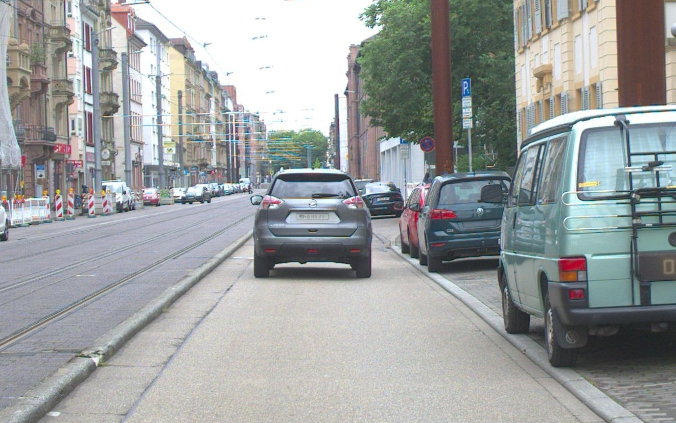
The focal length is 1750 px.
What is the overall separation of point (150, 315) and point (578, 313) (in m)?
6.42

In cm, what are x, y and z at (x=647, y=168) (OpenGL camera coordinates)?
(231, 32, -1309)

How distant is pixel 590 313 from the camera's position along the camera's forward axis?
12971mm

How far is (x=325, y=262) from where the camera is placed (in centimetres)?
2615

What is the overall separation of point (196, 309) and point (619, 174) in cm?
836

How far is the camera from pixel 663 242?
13.0m

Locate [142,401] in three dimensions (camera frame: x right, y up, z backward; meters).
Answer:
(-1.36, -1.31, -12.18)

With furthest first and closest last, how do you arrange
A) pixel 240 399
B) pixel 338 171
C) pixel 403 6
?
pixel 403 6 → pixel 338 171 → pixel 240 399

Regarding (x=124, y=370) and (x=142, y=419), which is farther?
(x=124, y=370)

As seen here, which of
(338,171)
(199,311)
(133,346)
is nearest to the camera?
(133,346)

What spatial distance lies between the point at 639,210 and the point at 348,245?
12973 millimetres

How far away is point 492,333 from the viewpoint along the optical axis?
17620mm

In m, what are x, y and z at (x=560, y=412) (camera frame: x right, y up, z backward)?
(1.48, -1.32, -11.64)

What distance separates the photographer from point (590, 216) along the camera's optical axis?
513 inches

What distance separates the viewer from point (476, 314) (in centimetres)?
1981

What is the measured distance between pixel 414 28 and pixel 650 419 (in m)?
50.8

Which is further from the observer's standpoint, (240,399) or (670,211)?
(670,211)

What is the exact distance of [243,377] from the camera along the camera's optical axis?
1352cm

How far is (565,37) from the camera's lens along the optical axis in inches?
1856

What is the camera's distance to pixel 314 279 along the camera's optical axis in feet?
88.6

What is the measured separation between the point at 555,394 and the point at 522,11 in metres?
48.7

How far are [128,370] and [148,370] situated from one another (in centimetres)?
17

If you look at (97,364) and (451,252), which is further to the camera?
(451,252)
